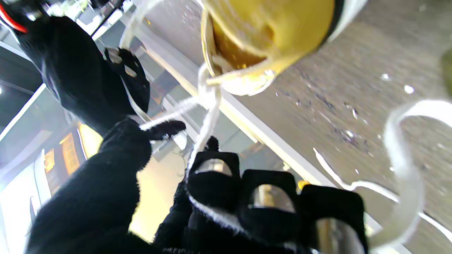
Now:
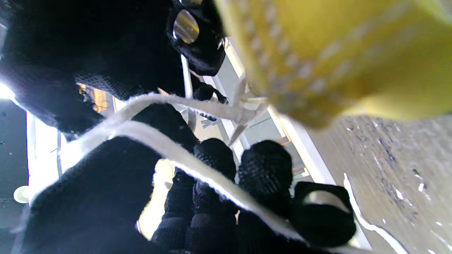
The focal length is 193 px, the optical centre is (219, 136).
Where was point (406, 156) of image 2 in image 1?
[335, 96]
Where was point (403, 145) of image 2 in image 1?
[329, 89]
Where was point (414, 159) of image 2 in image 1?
[340, 95]
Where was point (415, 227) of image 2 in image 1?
[372, 155]
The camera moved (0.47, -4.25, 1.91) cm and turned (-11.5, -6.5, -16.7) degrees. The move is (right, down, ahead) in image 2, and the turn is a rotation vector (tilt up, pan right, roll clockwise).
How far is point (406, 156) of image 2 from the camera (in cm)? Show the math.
Same point in image 1: (335, 96)
Lens distortion: small
With the camera's turn undone = (335, 96) rotated by (11.5, 6.5, 16.7) degrees = (387, 93)
Parallax in y = 93 − 156 = -63 px
Pixels from centre = 93 − 136 = -43 px
Depth = (focal length × move down − pixels from centre × move ahead) / parallax = (193 × (-4.25) − (-43) × 1.91) / (-63) = (-820.25 − (-82.13)) / (-63) = -738.12 / (-63) = 11.7 cm
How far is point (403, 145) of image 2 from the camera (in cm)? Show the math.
Same point in image 1: (329, 89)
Lens distortion: small
With the camera's turn undone = (329, 89) rotated by (11.5, 6.5, 16.7) degrees = (384, 83)
Parallax in y = 83 − 145 = -62 px
Pixels from centre = 83 − 136 = -53 px
Depth = (focal length × move down − pixels from centre × move ahead) / parallax = (193 × (-4.25) − (-53) × 1.91) / (-62) = (-820.25 − (-101.23)) / (-62) = -719.02 / (-62) = 11.6 cm
